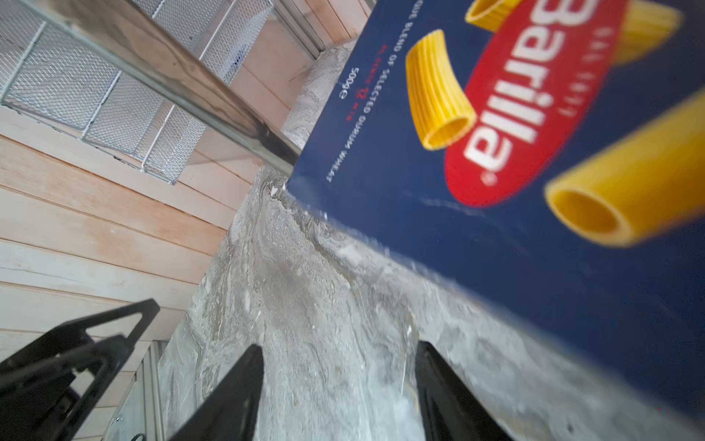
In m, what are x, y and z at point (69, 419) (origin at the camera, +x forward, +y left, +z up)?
(0.148, 0.160, -0.116)

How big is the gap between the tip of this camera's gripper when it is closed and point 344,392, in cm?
15.8

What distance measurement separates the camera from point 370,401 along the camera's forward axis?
20.3 centimetres

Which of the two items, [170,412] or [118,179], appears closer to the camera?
[170,412]

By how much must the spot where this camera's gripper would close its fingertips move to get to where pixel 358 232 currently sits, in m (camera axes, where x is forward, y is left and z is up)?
(0.005, -0.010, 0.044)

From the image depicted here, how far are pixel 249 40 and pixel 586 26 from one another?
46.0 cm

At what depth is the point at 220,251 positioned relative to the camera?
0.49 m

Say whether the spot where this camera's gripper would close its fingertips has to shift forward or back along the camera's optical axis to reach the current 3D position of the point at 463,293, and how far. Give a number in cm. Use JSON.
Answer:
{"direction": "back", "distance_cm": 2.6}

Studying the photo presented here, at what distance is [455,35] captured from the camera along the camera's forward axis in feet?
0.33

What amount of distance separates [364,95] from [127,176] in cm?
51.6

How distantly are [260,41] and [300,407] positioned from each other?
60.5cm

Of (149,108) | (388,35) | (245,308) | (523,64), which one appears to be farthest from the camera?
(149,108)

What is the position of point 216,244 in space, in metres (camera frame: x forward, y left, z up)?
(0.581, 0.280, -0.063)

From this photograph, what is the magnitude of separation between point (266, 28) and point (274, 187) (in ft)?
1.08

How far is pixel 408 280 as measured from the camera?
0.722 ft

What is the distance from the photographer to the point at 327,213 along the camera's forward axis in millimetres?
114

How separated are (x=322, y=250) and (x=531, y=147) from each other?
10.00 inches

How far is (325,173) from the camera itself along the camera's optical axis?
12.6 cm

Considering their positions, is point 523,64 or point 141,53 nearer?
point 523,64

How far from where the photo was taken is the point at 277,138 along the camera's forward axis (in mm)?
190

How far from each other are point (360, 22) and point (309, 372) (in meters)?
0.54

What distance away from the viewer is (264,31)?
1.702 feet

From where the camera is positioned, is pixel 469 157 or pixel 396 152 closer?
pixel 469 157

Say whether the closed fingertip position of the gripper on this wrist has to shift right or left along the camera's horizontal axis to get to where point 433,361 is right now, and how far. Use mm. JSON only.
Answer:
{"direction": "right", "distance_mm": 33}

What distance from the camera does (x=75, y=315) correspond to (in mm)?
463

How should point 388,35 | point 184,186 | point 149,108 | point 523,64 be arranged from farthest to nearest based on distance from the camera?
point 184,186, point 149,108, point 388,35, point 523,64

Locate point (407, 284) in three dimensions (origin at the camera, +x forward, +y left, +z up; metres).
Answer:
(0.220, -0.064, -0.057)
